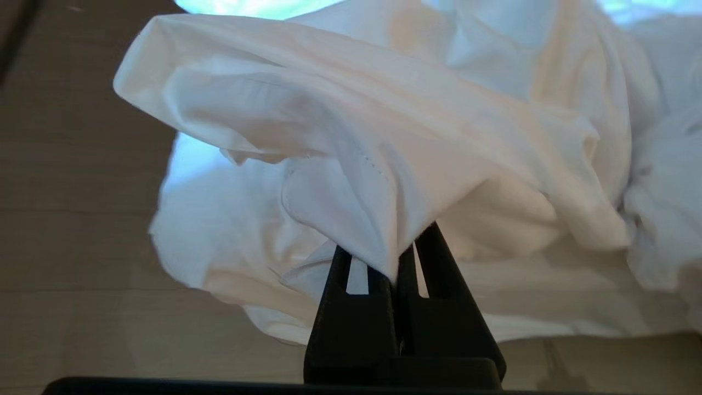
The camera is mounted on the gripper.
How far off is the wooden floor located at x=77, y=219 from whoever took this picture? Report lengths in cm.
From the viewpoint of this photo, the wooden floor located at x=77, y=219 is 87.6 centimetres away.
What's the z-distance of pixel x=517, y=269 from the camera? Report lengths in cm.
In camera coordinates, pixel x=517, y=269 has a depth of 42.6 centimetres.
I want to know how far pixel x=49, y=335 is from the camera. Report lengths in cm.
From the lens, pixel x=49, y=335 is about 76.3 centimetres away.
